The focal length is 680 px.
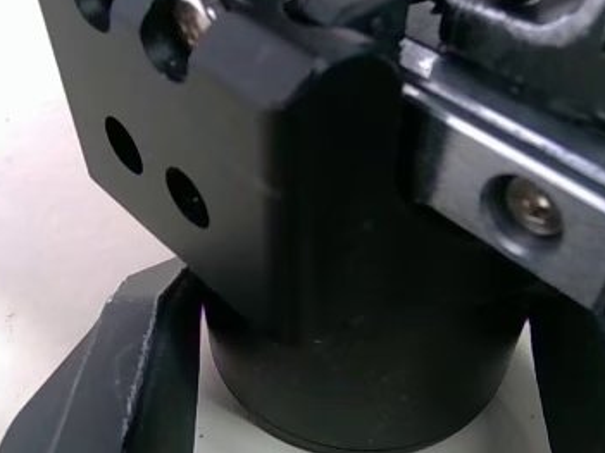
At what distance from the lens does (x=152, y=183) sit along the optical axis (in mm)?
68

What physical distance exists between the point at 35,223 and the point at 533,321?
85 millimetres

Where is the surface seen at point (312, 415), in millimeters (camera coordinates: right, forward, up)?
(1, 82, -23)

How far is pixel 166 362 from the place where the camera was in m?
0.07

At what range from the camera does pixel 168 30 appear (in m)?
0.06

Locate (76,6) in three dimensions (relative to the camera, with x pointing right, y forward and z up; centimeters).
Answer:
(-2.1, 6.4, 2.1)

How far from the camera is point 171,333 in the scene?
71 millimetres

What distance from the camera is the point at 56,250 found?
4.58 inches

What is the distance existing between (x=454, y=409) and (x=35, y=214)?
0.08 m

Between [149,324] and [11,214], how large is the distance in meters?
0.07

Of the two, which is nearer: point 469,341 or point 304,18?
point 304,18

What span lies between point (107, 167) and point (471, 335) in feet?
0.15

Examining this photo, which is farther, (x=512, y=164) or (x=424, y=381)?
(x=424, y=381)

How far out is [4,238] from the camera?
11.8cm

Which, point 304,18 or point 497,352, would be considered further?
point 497,352

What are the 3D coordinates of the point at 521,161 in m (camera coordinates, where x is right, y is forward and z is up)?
(0.017, 0.052, 0.005)

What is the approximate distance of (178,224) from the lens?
6.9 centimetres

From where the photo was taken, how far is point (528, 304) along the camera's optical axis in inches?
3.21

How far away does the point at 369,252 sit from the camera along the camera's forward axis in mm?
61

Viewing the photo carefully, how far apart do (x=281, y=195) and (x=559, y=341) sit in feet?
0.14
